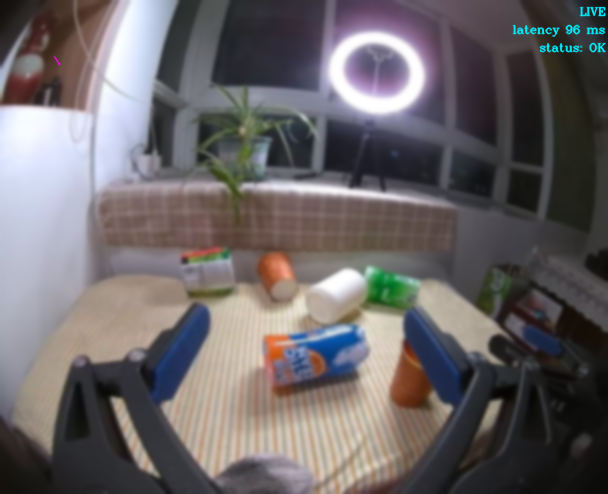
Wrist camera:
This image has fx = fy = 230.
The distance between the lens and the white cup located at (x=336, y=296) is 35.3 centimetres.
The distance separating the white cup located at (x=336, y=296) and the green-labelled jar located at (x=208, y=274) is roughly 22.8 centimetres.
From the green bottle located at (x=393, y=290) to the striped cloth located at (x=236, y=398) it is 33.1 centimetres.
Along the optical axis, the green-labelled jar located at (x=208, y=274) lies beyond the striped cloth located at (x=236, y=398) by 17.3 centimetres.
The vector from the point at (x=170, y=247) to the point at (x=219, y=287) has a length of 17.3 centimetres.
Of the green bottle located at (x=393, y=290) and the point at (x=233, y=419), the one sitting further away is the green bottle located at (x=393, y=290).
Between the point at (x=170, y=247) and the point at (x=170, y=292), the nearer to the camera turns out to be the point at (x=170, y=292).
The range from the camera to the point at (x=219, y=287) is 41.0 centimetres.
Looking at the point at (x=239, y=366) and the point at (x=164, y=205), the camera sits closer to the point at (x=239, y=366).
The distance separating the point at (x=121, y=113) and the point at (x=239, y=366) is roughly 69.9 centimetres.
